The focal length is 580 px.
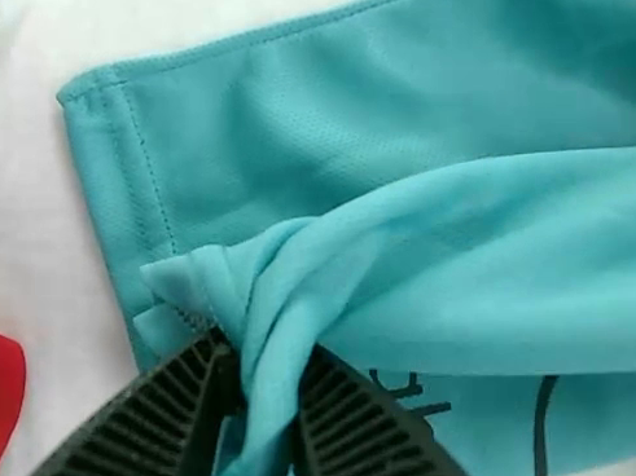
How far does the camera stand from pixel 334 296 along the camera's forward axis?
0.13m

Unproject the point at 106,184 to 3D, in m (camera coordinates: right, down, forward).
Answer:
(-0.059, -0.015, 0.161)

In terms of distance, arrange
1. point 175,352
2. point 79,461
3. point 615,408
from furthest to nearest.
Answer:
point 615,408 > point 175,352 > point 79,461

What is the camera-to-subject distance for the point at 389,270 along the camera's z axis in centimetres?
13.7

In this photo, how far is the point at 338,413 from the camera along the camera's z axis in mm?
100

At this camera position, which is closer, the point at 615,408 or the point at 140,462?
the point at 140,462

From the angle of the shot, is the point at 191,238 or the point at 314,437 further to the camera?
the point at 191,238

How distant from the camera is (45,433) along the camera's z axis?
16.2cm

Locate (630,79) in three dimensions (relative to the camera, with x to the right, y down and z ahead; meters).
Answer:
(0.081, -0.041, 0.158)

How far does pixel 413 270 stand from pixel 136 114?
0.09m

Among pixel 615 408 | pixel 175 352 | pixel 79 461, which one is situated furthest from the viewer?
pixel 615 408

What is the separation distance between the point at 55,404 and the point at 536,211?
0.14m

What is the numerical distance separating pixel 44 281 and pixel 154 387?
81 mm

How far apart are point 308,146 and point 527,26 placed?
0.216ft

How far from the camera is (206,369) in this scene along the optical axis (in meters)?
0.11

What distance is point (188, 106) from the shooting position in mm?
163

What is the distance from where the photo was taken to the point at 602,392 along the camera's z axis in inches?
6.07

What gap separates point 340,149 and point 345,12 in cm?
3.8

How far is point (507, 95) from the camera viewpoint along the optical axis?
15.9 cm

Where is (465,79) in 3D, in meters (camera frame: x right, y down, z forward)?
(0.039, -0.042, 0.160)

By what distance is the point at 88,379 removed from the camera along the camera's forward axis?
16.3 cm

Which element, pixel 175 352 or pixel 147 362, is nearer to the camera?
pixel 175 352

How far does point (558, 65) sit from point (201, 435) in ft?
0.42
